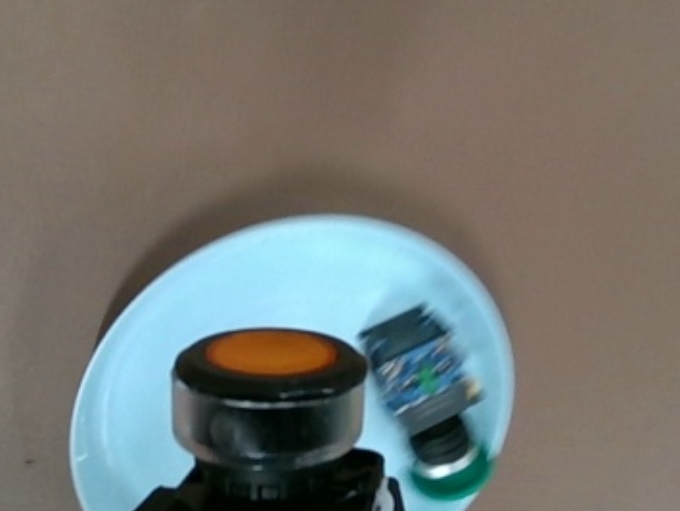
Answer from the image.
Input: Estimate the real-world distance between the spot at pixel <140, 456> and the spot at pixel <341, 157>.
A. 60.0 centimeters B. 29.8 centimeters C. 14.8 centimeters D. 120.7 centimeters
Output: C
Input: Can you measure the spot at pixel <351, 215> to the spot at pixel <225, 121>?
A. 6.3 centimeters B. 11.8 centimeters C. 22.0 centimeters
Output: A
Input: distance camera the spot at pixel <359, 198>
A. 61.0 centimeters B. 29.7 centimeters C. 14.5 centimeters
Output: B
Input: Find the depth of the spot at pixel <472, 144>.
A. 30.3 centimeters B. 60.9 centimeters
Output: A
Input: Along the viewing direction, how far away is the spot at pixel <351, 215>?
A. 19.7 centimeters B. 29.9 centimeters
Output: B
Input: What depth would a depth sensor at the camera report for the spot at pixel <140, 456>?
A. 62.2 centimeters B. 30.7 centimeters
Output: B
